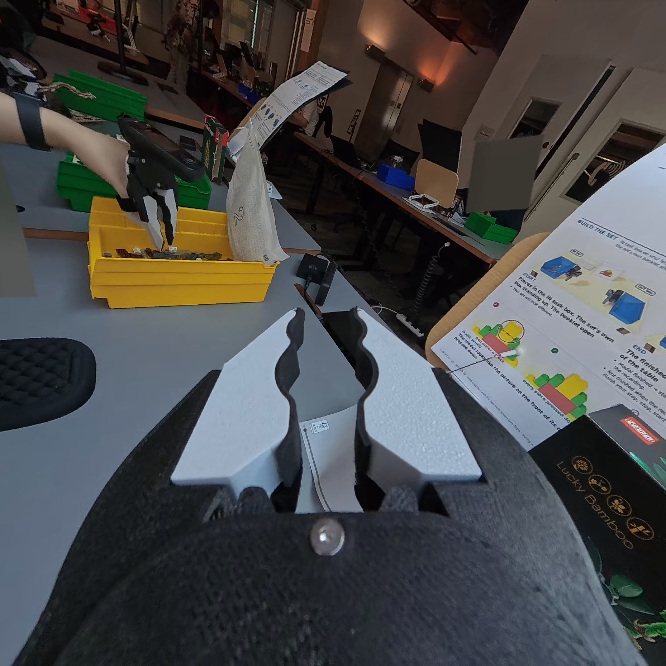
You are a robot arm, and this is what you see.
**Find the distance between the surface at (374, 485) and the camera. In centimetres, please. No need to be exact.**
35

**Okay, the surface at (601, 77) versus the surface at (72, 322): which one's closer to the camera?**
surface at (72, 322)

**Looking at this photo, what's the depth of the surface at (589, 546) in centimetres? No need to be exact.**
20

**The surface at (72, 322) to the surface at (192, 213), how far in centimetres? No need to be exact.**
31

